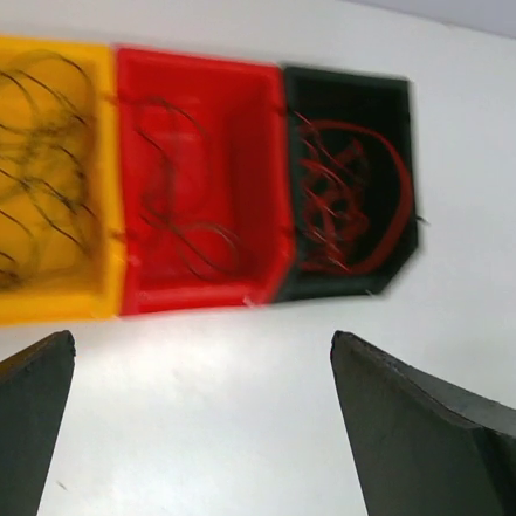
Prompt: To drag the black bin seen at (344, 282) toward the centre of the photo, which way should it be pulled, left or right?
Response: Left.

Prompt: Would the test x < width / 2 evaluate to true for the yellow bin seen at (6, 307)?
Response: Yes.

Prompt: Suppose a camera move to centre the black bin seen at (344, 282) is too small. Which side of centre will the black bin seen at (344, 282) still be on, right or left?
Response: Right.

